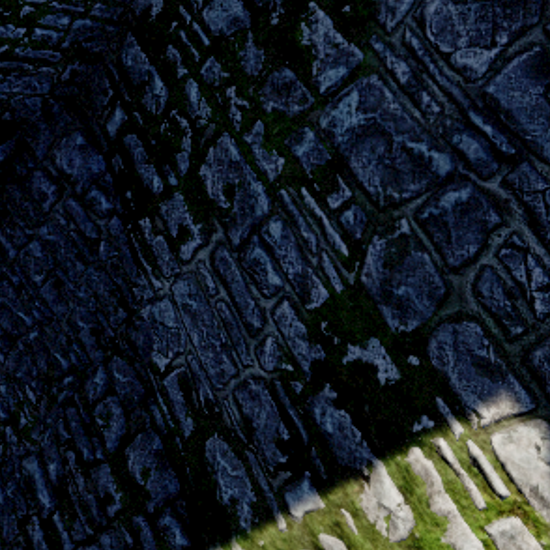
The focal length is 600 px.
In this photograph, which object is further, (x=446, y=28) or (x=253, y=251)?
(x=253, y=251)

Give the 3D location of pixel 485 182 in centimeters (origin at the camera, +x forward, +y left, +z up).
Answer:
(480, -158, 75)

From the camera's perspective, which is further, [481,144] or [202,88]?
[202,88]

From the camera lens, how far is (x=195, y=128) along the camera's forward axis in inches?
267

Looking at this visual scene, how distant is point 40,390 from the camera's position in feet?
29.1

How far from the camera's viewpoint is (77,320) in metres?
8.38

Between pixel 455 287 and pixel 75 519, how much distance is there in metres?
6.11

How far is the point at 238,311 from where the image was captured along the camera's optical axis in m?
6.66

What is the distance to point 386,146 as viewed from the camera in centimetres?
528

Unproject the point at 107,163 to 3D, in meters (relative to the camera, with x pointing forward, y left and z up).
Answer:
(7.98, 2.34, 1.55)

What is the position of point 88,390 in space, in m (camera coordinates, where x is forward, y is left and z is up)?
(8.19, 2.53, -1.49)

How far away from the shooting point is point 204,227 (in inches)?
270

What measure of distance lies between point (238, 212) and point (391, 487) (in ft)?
9.44

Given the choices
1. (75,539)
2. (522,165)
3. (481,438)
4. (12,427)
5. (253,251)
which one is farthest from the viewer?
(12,427)

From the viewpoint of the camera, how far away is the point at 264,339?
21.2 feet

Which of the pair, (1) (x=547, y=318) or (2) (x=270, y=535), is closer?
(1) (x=547, y=318)

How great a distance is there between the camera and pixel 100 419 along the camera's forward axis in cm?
809

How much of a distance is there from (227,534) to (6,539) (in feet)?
13.2

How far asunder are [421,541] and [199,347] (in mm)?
2856

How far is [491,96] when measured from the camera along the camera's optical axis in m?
4.66

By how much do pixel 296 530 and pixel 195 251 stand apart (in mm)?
2948

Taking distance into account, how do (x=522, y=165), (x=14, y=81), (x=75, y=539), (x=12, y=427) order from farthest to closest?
(x=12, y=427) > (x=75, y=539) > (x=14, y=81) > (x=522, y=165)

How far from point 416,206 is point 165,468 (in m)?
4.55
